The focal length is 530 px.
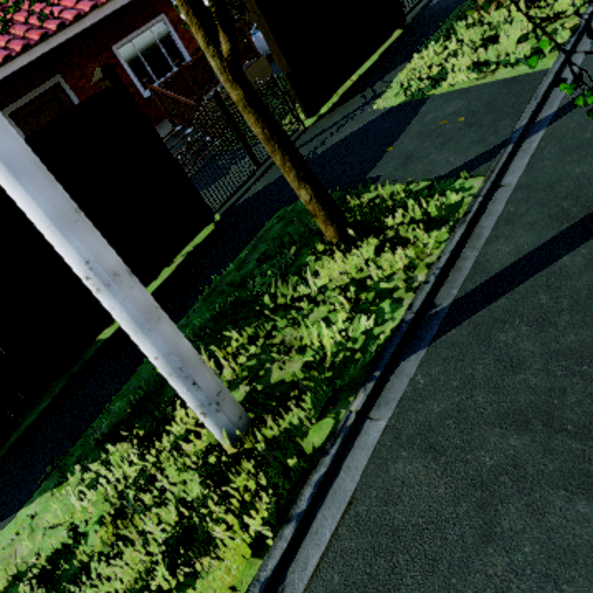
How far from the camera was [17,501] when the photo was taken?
4950 mm

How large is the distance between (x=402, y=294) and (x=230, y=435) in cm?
190

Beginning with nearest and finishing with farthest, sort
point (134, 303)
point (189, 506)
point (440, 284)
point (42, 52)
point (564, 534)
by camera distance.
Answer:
point (564, 534) < point (134, 303) < point (189, 506) < point (440, 284) < point (42, 52)

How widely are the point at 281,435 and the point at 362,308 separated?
58.1 inches

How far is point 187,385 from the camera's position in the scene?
362 centimetres

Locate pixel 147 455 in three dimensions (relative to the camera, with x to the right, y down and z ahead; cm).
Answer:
(-128, 135, 443)

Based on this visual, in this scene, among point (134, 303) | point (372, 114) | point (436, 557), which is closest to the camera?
point (436, 557)

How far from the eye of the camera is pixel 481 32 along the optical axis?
862 cm

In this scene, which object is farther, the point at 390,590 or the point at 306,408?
the point at 306,408

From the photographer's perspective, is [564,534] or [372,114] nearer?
[564,534]

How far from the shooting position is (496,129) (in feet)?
20.1

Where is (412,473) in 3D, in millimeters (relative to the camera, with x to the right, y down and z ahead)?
(677, 1057, 3272)

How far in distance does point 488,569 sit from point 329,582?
2.80ft

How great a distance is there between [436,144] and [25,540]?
5.99 metres

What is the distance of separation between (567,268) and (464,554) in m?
2.19

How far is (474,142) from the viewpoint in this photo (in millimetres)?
6107

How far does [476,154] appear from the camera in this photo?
19.3ft

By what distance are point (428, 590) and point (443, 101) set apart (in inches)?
250

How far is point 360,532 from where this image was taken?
10.3ft

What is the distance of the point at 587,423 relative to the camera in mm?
2997

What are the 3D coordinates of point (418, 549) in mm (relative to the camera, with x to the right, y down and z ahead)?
(631, 1333, 2896)

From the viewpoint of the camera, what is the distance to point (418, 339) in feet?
13.6

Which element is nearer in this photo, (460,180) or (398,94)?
(460,180)
